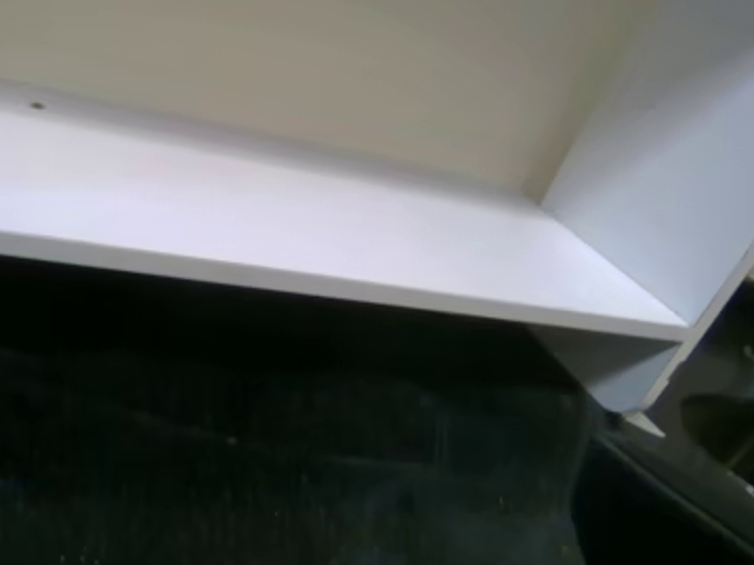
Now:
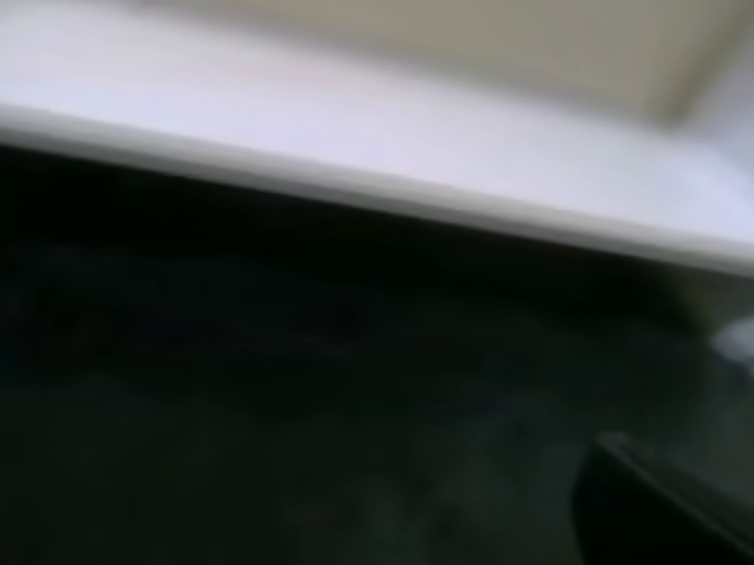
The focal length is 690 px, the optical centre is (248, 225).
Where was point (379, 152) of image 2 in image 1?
[260, 241]
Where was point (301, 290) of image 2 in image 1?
[197, 376]
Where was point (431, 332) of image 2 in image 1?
[324, 410]
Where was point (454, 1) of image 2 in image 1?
[333, 95]
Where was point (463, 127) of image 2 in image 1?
[340, 213]
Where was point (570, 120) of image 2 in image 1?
[440, 202]
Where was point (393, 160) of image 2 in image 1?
[274, 248]
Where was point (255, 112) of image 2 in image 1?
[142, 208]
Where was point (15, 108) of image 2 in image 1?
out of view
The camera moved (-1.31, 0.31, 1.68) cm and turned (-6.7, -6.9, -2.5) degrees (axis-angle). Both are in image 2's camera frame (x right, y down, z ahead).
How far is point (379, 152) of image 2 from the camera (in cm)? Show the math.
Same point in image 1: (260, 241)
Lens distortion: small
Without the rotation = (260, 241) rotated by (6.7, 6.9, 2.5) degrees = (345, 162)
Shift in x = 345 - 379 = -34 px
Pixels from centre = 345 - 248 = 97 px
Depth = (focal length · move right - pixels from centre · move ahead) / shift = (690 · (-1.31) - 97 · 1.68) / (-34) = (-903.9 - 162.96) / (-34) = -1066.86 / (-34) = 31.4 cm
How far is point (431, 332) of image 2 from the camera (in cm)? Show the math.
Same point in image 1: (324, 410)
Lens distortion: small
Without the rotation = (324, 410) rotated by (6.7, 6.9, 2.5) degrees = (400, 333)
Shift in x = 400 - 431 = -31 px
Pixels from centre = 400 - 248 = 152 px
Depth = (focal length · move right - pixels from centre · move ahead) / shift = (690 · (-1.31) - 152 · 1.68) / (-31) = (-903.9 - 255.36) / (-31) = -1159.26 / (-31) = 37.4 cm
